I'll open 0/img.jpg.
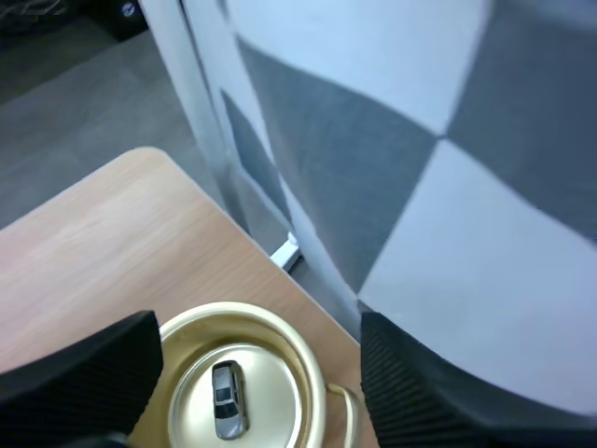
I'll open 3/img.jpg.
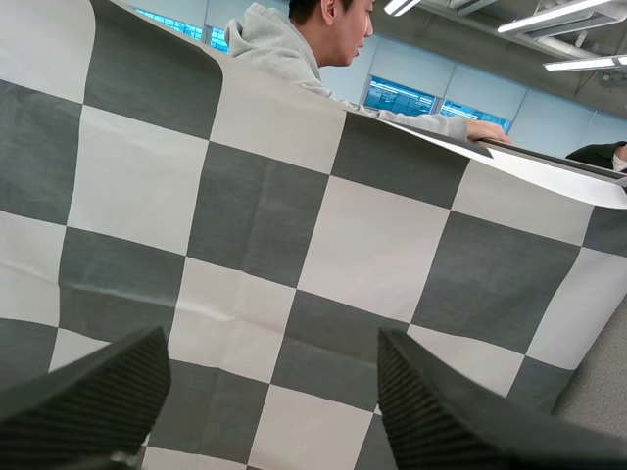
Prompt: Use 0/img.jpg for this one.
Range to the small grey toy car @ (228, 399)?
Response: About 27.2 centimetres

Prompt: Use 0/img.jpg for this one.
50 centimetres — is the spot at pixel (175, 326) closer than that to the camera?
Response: Yes

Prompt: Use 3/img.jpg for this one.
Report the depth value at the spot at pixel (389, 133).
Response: About 46.2 centimetres

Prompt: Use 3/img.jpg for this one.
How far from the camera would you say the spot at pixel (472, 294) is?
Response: About 48.6 centimetres

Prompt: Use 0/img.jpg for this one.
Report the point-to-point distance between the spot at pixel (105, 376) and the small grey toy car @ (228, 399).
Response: About 21.0 centimetres

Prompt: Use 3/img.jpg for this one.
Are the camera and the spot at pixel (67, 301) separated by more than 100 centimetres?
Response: No

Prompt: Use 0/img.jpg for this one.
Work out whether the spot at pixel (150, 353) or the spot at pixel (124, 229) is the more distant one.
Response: The spot at pixel (124, 229)

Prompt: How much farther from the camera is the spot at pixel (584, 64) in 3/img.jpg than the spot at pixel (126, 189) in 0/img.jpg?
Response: 347.5 centimetres

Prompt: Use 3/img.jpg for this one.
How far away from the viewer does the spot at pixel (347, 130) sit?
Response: About 46.5 centimetres

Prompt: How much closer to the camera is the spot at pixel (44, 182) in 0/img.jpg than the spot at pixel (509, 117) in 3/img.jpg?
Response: 354.1 centimetres

